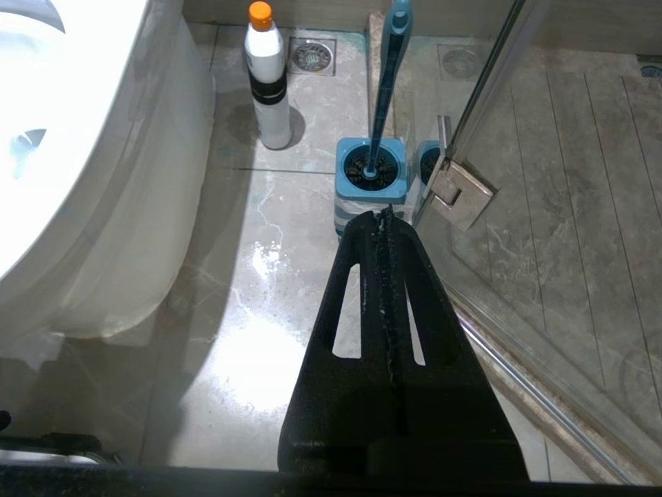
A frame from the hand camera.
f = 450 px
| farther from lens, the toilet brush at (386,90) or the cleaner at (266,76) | the cleaner |
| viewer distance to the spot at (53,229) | 341mm |
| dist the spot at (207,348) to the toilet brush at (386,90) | 467mm |
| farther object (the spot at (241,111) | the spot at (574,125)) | the spot at (241,111) |
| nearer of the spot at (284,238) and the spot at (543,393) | the spot at (543,393) |
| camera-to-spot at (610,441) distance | 593mm |
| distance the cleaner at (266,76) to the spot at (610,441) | 721mm |
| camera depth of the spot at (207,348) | 693mm |
